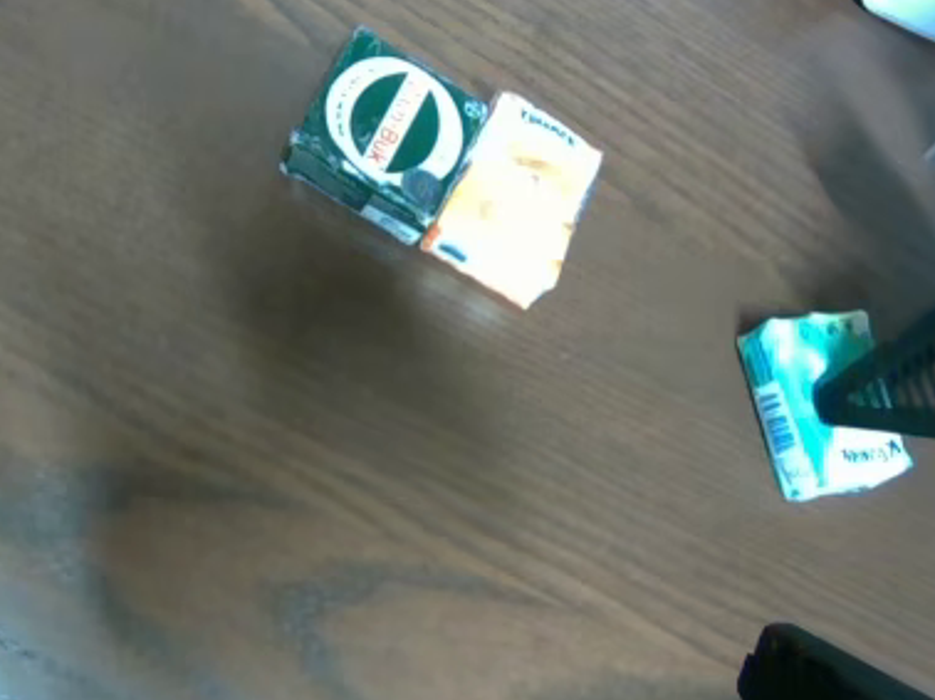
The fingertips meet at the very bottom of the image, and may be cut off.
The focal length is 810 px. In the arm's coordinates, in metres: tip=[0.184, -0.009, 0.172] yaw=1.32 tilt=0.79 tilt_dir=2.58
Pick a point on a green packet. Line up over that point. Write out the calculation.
Green packet: at (384, 137)
Spot straight below the gripper: (179, 640)
Error right in the image ≈ 0.060 m
Error up in the image ≈ 0.184 m
Image right, in the arm's axes = (cos(yaw), sin(yaw)) = (cos(1.32), sin(1.32)) = (0.248, 0.969)
Image up, in the arm's axes = (-sin(yaw), cos(yaw)) = (-0.969, 0.248)
Move = error right × image right + error up × image up = 0.060 × (0.248, 0.969) + 0.184 × (-0.969, 0.248) = (-0.163, 0.104) m
Target = tip + move = (0.184, -0.009) + (-0.163, 0.104) = (0.021, 0.095) m
Distance to move = √((-0.163)² + 0.104²) = 0.193 m
Lined up before moving (within 0.02 m)? 0.193 ≥ 0.02, so no
